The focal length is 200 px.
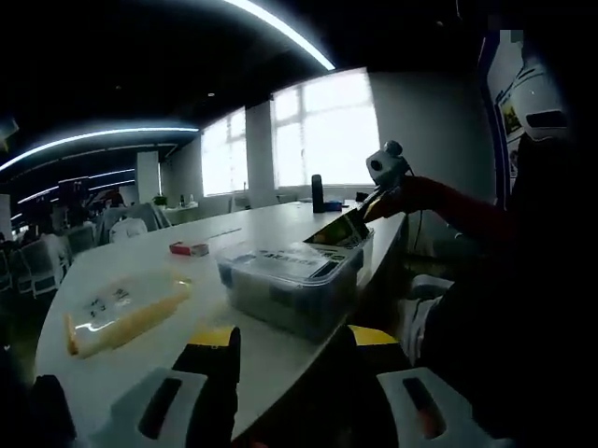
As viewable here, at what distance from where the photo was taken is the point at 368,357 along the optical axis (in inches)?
2.87

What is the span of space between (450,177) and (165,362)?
2643 mm

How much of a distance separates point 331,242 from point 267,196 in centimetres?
306.9

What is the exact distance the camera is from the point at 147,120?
2.719m

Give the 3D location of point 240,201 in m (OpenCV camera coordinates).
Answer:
(-0.692, -0.436, 2.348)

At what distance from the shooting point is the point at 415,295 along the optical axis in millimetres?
404

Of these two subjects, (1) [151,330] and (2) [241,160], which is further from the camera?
(2) [241,160]

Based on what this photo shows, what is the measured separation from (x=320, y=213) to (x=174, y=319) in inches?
37.67

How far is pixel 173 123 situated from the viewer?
325.3 cm

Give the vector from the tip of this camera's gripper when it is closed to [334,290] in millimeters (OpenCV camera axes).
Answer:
(40, 2, 61)

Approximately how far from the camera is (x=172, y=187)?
5143 millimetres

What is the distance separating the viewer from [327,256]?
0.826 feet

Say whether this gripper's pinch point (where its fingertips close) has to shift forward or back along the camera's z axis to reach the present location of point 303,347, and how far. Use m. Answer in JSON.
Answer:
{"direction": "forward", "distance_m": 0.047}

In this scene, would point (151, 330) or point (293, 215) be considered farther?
point (293, 215)

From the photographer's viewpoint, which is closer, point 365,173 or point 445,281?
point 445,281

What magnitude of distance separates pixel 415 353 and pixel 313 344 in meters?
0.163

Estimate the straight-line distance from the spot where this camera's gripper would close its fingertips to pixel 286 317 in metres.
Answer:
0.075

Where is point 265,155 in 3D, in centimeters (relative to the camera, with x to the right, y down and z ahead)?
(-51.5, -135.0, 307.4)

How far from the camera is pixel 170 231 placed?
34.31 inches

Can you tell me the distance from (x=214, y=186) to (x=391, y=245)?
431.1cm

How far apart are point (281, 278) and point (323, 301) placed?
0.047 metres

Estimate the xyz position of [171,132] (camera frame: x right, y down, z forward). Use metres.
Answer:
(-3.128, -2.610, 3.700)

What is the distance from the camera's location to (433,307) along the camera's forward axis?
0.832ft

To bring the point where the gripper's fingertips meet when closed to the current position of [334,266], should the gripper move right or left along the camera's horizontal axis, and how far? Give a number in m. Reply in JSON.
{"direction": "right", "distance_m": 0.044}

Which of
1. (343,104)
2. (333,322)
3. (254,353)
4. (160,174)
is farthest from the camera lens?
(160,174)

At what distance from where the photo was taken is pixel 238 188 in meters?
3.660

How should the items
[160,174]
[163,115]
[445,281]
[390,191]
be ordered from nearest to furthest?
[390,191], [445,281], [163,115], [160,174]
